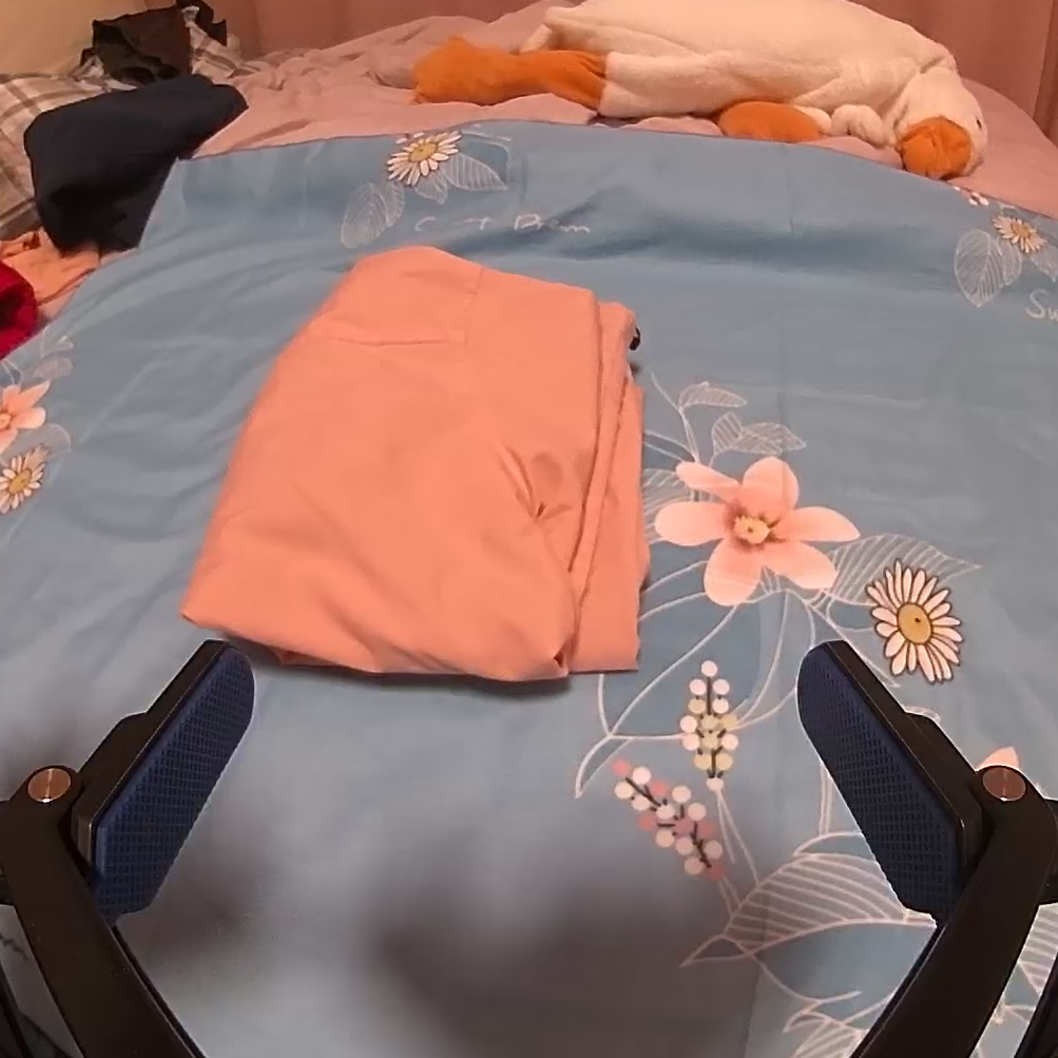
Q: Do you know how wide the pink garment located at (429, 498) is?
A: Maybe 20.2cm.
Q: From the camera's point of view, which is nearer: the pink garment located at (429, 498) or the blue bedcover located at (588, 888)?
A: The blue bedcover, by the look of it.
